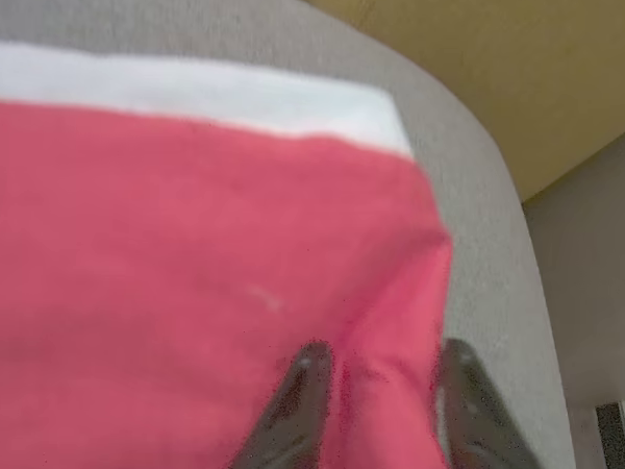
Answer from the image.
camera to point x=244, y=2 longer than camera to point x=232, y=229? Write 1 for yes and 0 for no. 1
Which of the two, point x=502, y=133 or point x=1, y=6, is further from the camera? Point x=502, y=133 lies farther out.
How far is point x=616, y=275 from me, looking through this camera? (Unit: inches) About 18.5 inches.
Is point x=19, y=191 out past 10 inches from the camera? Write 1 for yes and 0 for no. 0
